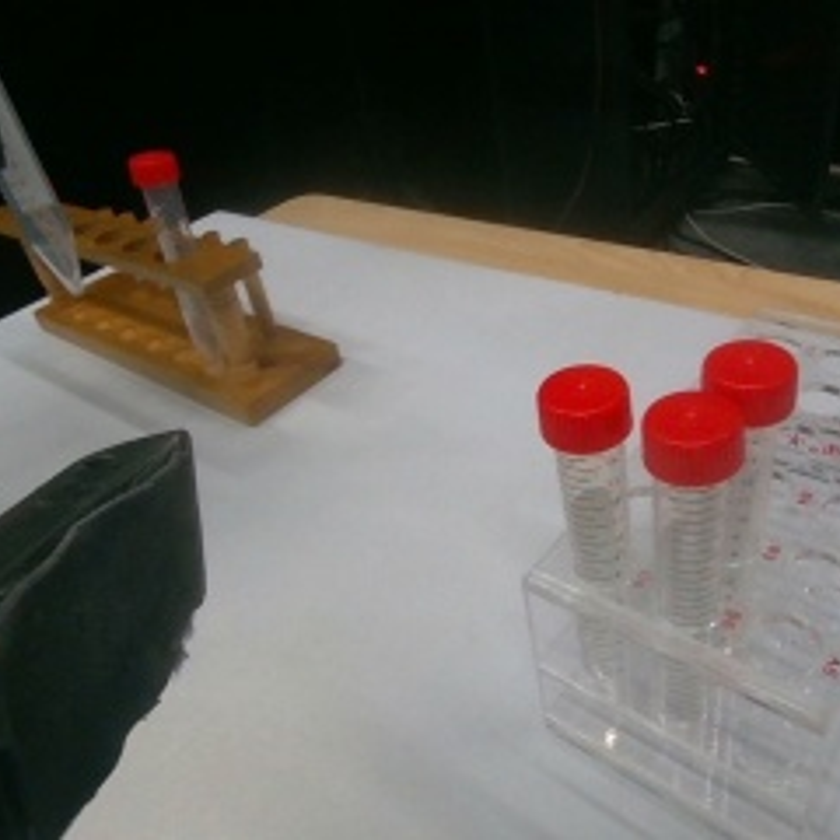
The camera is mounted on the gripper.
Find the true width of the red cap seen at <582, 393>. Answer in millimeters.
~20 millimeters.
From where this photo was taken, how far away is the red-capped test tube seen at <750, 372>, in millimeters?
~166 millimeters.
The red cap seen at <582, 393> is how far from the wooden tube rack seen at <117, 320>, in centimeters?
~42.3 centimeters.
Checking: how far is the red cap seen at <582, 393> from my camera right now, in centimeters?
~16.8 centimeters.
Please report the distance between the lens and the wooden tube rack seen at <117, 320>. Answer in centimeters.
~49.4 centimeters.
